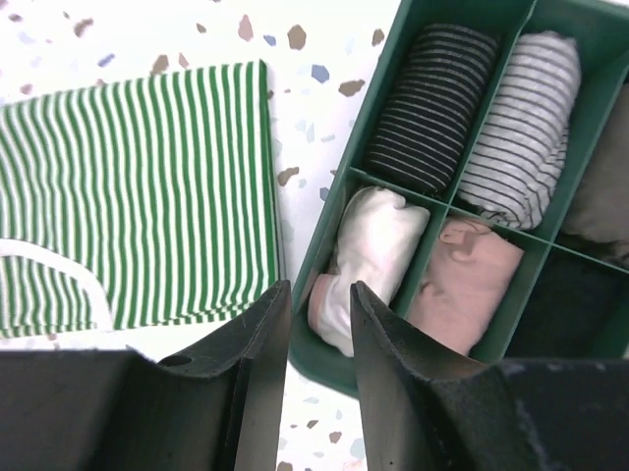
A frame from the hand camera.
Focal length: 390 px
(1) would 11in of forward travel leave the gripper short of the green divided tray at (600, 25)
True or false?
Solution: false
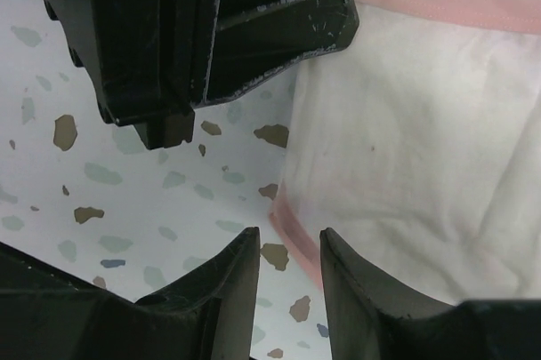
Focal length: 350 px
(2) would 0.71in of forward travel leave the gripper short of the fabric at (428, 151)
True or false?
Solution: true
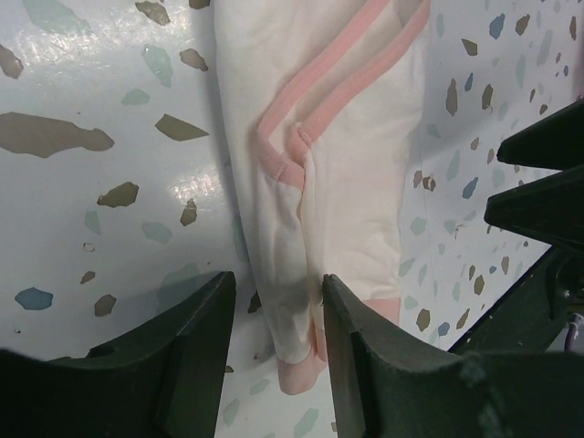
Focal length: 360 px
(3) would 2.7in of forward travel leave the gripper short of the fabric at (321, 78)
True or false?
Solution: false
